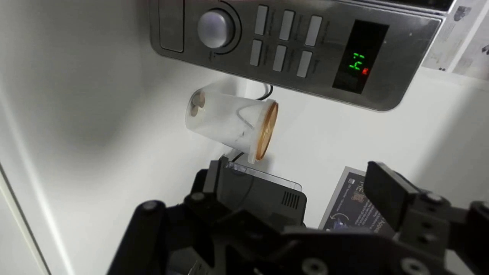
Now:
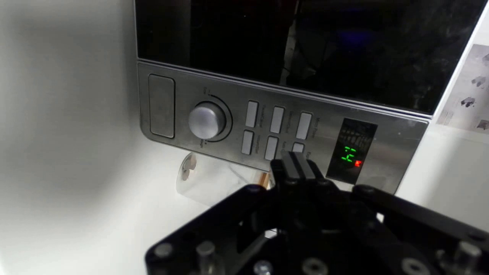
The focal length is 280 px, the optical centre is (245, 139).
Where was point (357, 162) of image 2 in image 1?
[365, 69]
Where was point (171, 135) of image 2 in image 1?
[180, 49]
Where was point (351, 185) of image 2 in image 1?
[358, 96]
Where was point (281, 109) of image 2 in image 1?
[291, 13]
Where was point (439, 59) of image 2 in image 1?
out of view
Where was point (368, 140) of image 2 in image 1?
[378, 44]
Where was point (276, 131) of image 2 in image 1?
[285, 38]
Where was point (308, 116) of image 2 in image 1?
[319, 19]
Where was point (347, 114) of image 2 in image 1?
[358, 15]
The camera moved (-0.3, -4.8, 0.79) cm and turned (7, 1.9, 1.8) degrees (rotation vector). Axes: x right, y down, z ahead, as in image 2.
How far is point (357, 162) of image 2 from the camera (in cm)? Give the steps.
Match in image 1: (365, 69)
Lens distortion: small
Without the rotation = (365, 69) rotated by (-7, -1.9, -1.8) degrees = (350, 102)
Shift in y = 102 - 162 = -60 px
Pixels from centre = 102 - 139 = -37 px
Depth = (focal length * move down - pixels from centre * move ahead) / shift = (280 * (-4.8) - (-37) * 0.79) / (-60) = (-1344 - (-29.23)) / (-60) = -1314.77 / (-60) = 21.9 cm
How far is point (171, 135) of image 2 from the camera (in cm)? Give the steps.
Match in image 1: (180, 49)
Lens distortion: small
Without the rotation = (180, 49) rotated by (-7, -1.9, -1.8) degrees = (170, 87)
Shift in y = 87 - 135 = -48 px
Pixels from centre = 87 - 139 = -52 px
Depth = (focal length * move down - pixels from centre * move ahead) / shift = (280 * (-4.8) - (-52) * 0.79) / (-48) = (-1344 - (-41.08)) / (-48) = -1302.92 / (-48) = 27.1 cm
